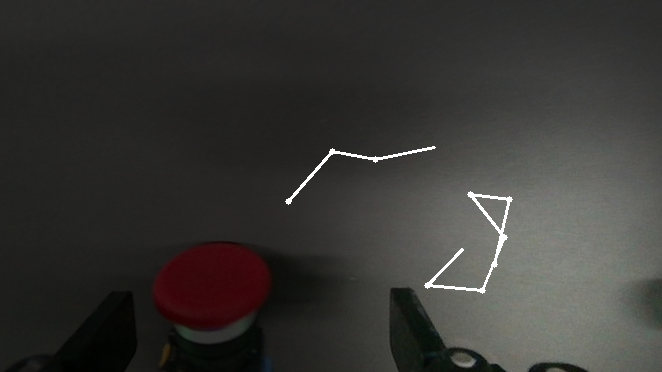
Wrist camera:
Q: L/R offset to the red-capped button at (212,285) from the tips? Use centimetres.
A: left by 1.6
